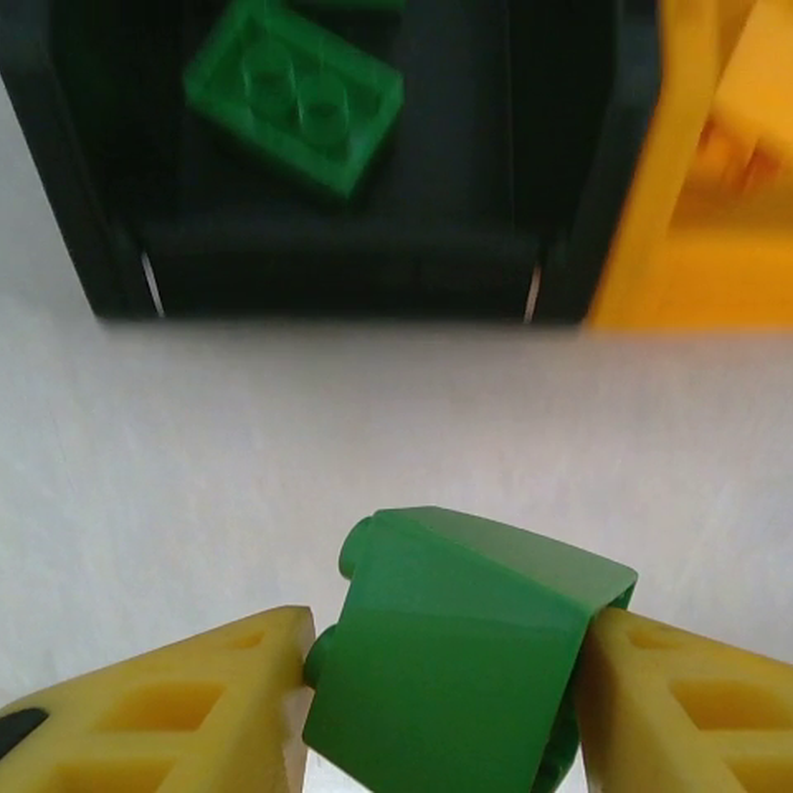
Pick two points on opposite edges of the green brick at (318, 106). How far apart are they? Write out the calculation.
True span ≈ 5.1 cm
Edge pixels: (207, 38), (380, 144)
Span in pixels = √((380 − 207)² + (144 − 38)²) = 203 px
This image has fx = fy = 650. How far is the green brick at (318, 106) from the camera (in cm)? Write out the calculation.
Depth = focal length × true span / span in pixels = 650 × 5.1 / 203 = 16.3 cm
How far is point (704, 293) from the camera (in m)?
0.16
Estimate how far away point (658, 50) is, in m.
0.12
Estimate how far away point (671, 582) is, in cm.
19.9
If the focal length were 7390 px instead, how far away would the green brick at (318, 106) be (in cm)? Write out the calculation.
Depth = focal length × true span / span in pixels = 7390 × 5.1 / 203 = 185.7 cm
